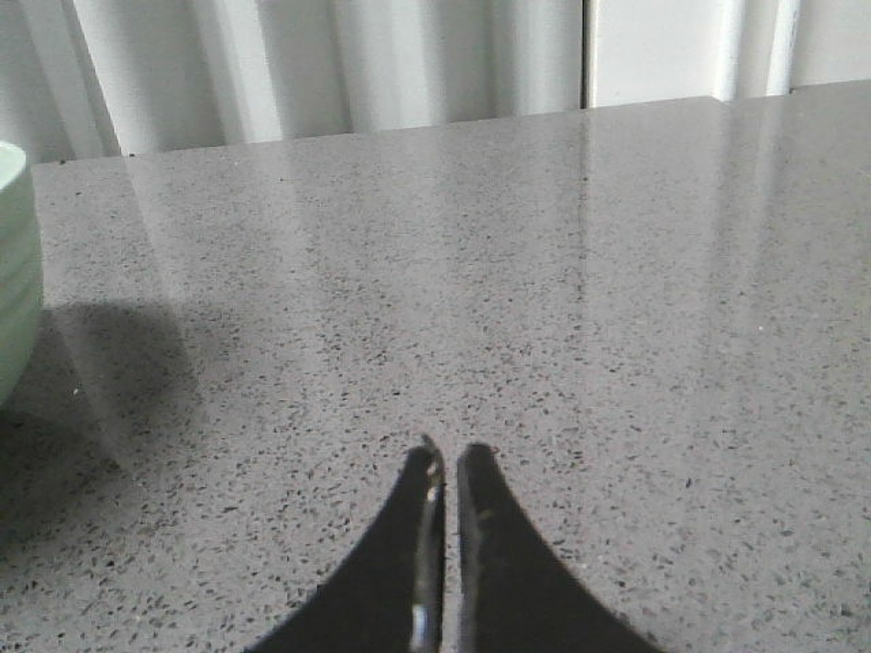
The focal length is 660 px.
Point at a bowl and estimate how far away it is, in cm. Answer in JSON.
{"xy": [19, 230], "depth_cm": 22.7}
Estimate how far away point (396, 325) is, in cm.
30.8
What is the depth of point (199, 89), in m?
0.638
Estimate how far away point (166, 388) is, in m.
0.279
